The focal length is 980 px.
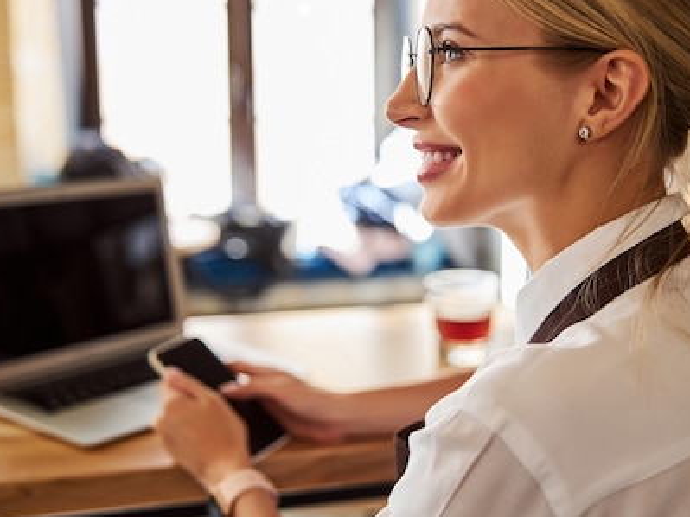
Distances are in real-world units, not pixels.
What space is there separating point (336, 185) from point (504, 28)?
353 centimetres

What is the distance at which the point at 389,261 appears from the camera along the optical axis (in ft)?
13.3

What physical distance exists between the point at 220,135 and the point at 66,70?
674mm

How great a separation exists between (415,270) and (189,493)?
114 inches

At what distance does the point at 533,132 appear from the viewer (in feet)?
2.84

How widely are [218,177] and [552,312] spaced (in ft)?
11.4

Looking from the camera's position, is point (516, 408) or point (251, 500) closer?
point (516, 408)

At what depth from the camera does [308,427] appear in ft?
4.25

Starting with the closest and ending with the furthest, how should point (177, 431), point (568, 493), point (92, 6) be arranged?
point (568, 493)
point (177, 431)
point (92, 6)

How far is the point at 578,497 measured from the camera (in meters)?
0.69

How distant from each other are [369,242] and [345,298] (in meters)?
0.26

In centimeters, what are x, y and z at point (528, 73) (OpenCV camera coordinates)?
(16, -16, 85)

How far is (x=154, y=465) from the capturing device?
1.22m

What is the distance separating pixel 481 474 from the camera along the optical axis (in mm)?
710

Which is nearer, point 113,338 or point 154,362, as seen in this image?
point 154,362

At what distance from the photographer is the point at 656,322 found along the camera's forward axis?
760 mm

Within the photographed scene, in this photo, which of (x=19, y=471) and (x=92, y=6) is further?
(x=92, y=6)

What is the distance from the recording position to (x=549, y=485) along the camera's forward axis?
2.28ft

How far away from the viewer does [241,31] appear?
13.5ft

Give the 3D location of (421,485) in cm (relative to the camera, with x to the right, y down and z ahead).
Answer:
(6, 17, 75)

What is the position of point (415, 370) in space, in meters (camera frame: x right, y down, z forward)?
(0.12, 0.18, 1.61)

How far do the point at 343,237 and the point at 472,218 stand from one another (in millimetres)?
3328

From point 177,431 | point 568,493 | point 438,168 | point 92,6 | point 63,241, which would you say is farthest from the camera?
point 92,6
